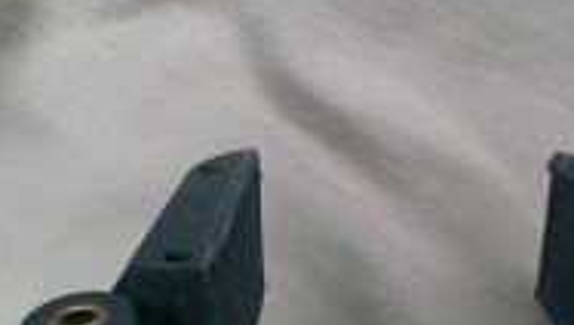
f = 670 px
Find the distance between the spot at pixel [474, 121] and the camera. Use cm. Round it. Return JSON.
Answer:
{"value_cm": 16}
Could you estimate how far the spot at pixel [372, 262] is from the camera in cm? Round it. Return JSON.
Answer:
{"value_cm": 14}
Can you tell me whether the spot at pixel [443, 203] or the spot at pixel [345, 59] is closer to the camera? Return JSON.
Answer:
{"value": "spot at pixel [443, 203]"}
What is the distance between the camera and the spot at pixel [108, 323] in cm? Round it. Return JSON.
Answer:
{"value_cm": 7}
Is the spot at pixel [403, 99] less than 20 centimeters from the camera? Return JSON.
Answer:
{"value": true}
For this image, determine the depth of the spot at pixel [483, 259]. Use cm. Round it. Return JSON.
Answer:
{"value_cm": 14}
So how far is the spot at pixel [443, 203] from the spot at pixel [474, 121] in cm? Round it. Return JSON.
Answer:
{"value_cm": 2}
